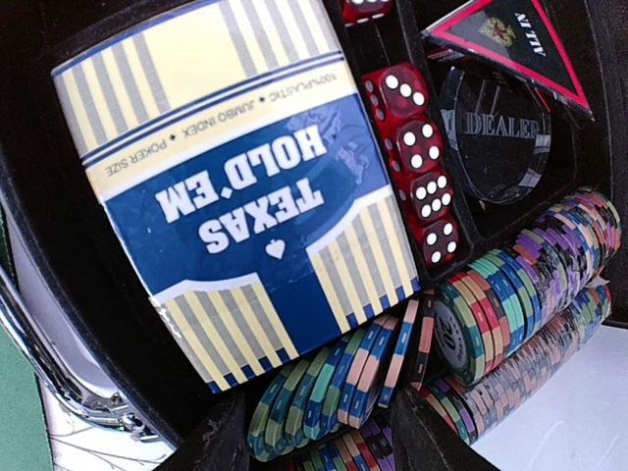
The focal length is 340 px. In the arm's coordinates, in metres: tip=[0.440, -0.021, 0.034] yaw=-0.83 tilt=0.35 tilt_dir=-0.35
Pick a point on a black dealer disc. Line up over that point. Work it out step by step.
Black dealer disc: pixel (496, 133)
Where the gripper would land: (319, 405)
Gap right in the picture ~ 0.074 m
Gap up in the picture ~ 0.080 m
Picture right, in the arm's axes = (cos(yaw), sin(yaw)) = (cos(-0.83), sin(-0.83)) = (0.675, -0.738)
Picture up, in the arm's axes = (-sin(yaw), cos(yaw)) = (0.738, 0.675)
Move = gap right * picture right + gap up * picture up = 0.074 * (0.675, -0.738) + 0.080 * (0.738, 0.675) = (0.109, -0.001) m
New position = tip + move = (0.440, -0.021) + (0.109, -0.001) = (0.549, -0.022) m
Length of the move = sqrt(0.109**2 + (-0.001)**2) = 0.109 m
Lined up before the move (within 0.02 m)? 0.109 >= 0.02, so no
